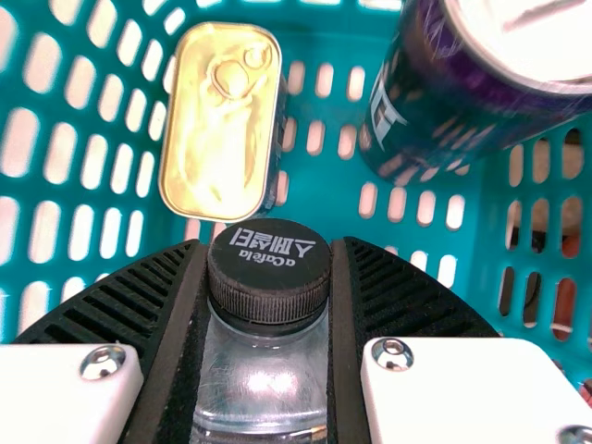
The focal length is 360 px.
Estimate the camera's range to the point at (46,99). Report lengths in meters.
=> About 0.143 meters from the camera.
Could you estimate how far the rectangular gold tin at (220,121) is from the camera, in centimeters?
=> Somewhere near 18.4 centimeters.
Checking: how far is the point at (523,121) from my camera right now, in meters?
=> 0.086 meters or so.
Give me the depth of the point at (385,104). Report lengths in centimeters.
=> The camera is 13.4 centimeters from the point at (385,104).
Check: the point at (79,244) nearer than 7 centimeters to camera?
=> no
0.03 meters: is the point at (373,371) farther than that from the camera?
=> yes
